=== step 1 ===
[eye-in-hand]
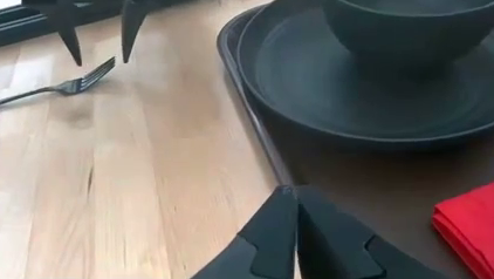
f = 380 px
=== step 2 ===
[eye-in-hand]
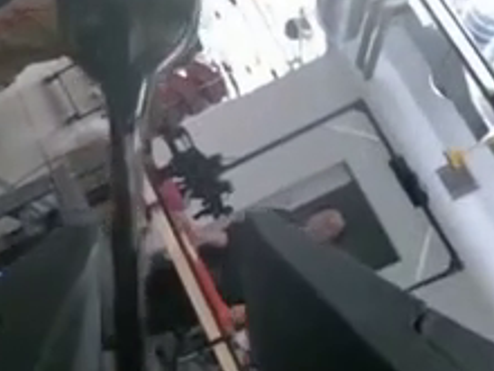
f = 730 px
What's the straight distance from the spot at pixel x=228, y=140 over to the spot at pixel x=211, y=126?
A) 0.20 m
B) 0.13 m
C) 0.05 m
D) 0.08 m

B

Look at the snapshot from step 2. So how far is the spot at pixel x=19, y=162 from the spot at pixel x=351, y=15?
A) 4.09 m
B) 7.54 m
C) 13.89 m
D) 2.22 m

D

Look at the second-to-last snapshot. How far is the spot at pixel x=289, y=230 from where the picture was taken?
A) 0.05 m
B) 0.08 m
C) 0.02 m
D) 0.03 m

B

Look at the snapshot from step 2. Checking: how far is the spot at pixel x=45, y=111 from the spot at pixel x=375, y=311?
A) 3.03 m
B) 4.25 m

B

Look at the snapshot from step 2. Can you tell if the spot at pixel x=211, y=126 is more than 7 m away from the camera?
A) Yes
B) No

B

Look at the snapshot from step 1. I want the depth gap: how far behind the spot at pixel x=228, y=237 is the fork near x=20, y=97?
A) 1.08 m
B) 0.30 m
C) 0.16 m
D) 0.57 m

C

